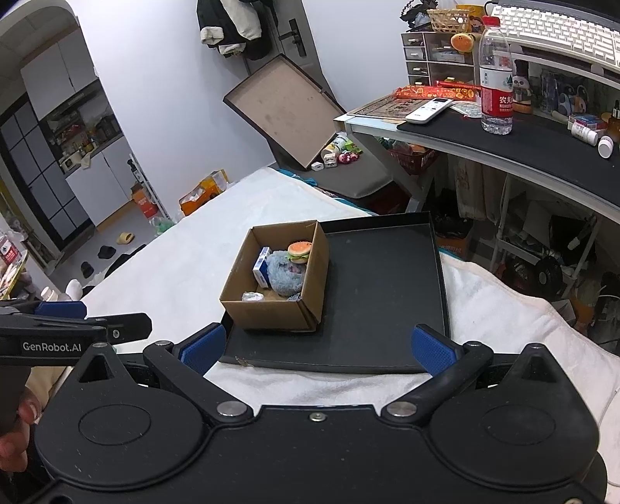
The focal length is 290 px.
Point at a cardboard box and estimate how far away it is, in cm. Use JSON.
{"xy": [274, 312], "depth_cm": 46.1}
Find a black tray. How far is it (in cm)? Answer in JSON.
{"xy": [384, 287], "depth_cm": 52.9}
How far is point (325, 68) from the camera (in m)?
1.127
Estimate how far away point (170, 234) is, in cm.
92.3
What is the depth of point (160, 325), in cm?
61.0
